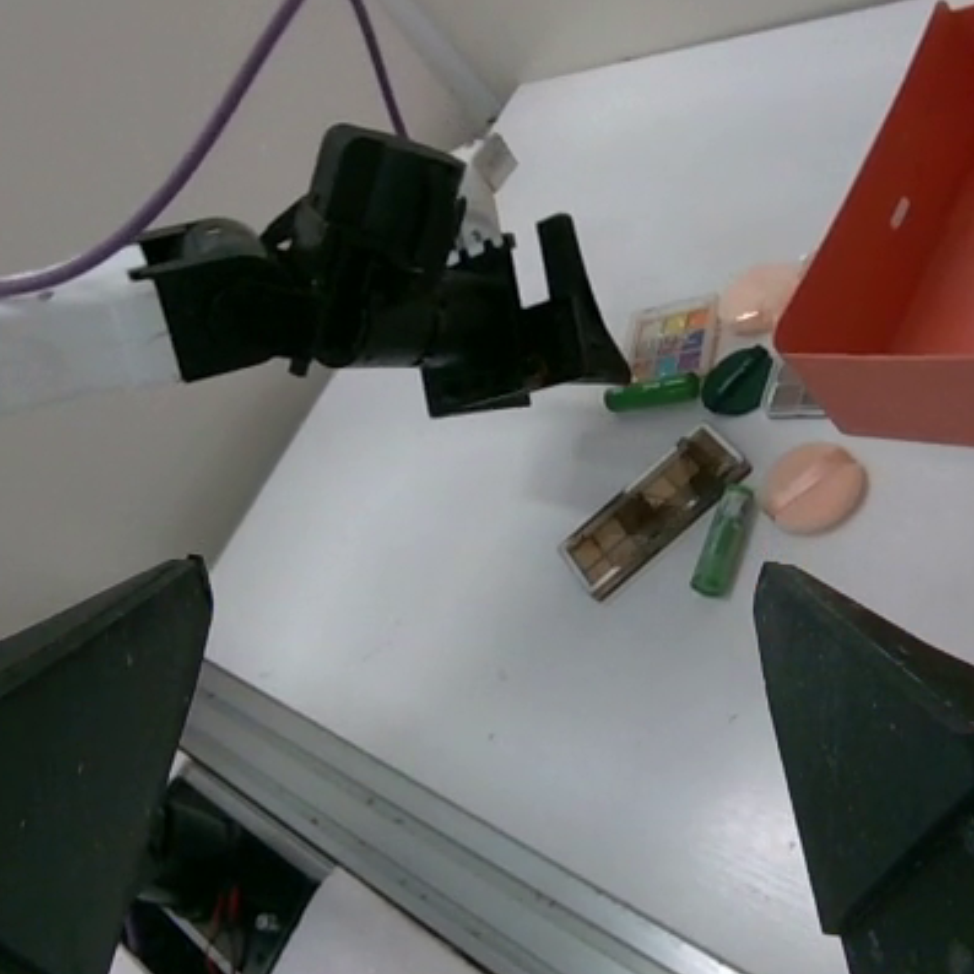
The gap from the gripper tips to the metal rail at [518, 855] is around forty-five centimetres.
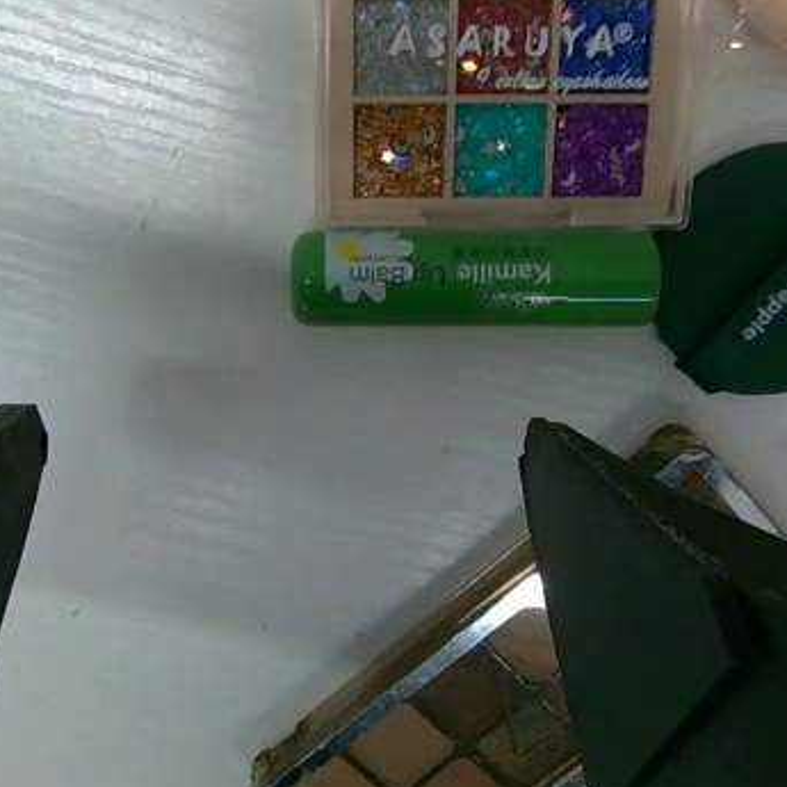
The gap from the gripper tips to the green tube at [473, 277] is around five centimetres.
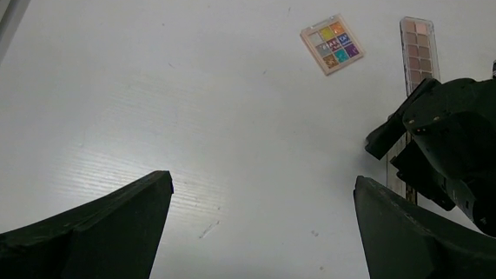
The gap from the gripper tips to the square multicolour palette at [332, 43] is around thirty-seven centimetres.
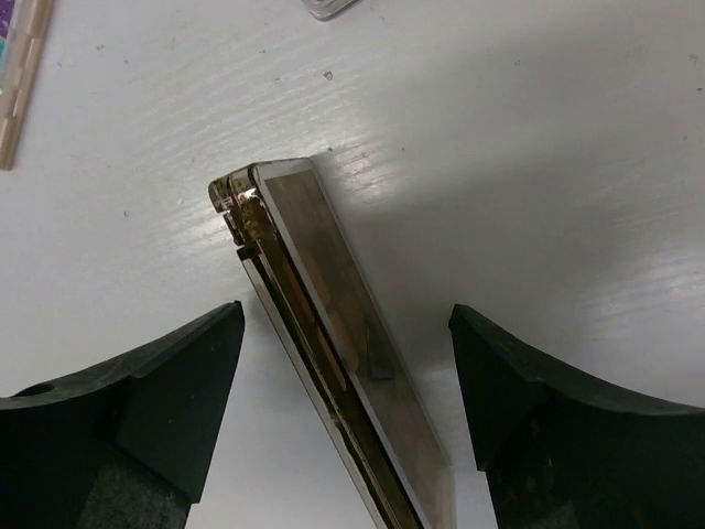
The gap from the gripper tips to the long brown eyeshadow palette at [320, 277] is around four centimetres.
